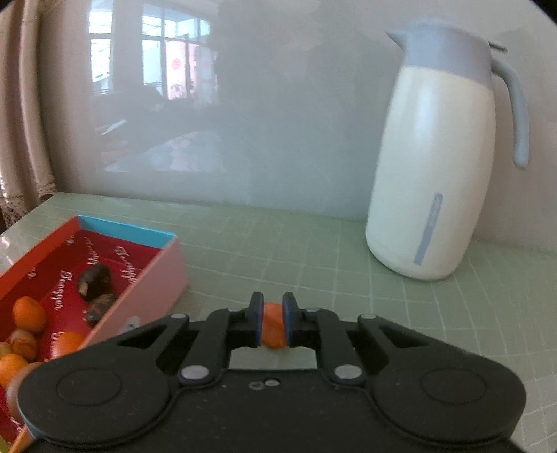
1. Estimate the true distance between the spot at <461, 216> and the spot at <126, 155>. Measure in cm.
The direct distance between the spot at <461, 216> and the spot at <126, 155> works out to 53.2 cm.
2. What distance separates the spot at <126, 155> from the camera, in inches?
In this image, the depth of the spot at <126, 155> is roughly 16.9 in.
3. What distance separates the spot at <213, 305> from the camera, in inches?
From where the picture was taken, the spot at <213, 305> is about 8.9 in away.
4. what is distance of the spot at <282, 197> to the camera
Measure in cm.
In this image, the depth of the spot at <282, 197> is roughly 38.6 cm.
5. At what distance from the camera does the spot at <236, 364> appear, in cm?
The camera is separated from the spot at <236, 364> by 17.7 cm.
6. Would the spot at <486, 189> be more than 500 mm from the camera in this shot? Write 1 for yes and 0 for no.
0
